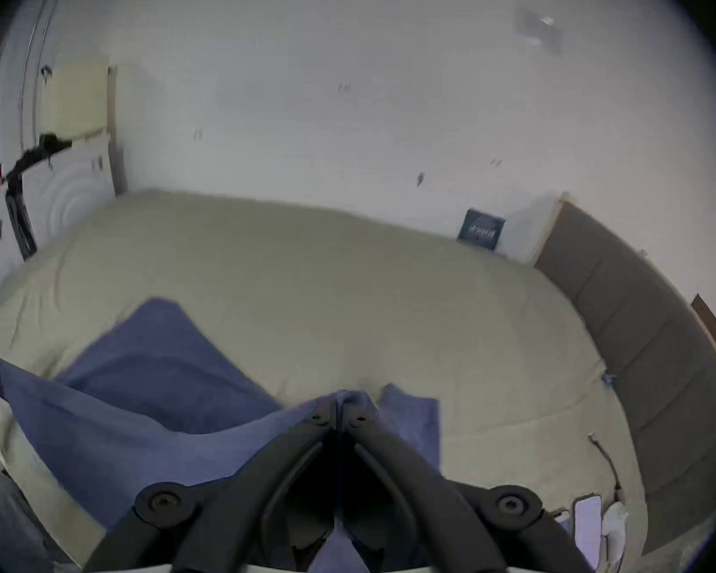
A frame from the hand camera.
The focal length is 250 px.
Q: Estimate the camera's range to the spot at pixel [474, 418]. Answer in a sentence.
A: In this image, the depth of the spot at pixel [474, 418] is roughly 13.4 in.
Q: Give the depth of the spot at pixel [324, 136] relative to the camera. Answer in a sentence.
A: The distance between the lens and the spot at pixel [324, 136] is 32.6 in.
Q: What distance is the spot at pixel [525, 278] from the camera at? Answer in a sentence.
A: From the lens, the spot at pixel [525, 278] is about 30.8 in away.
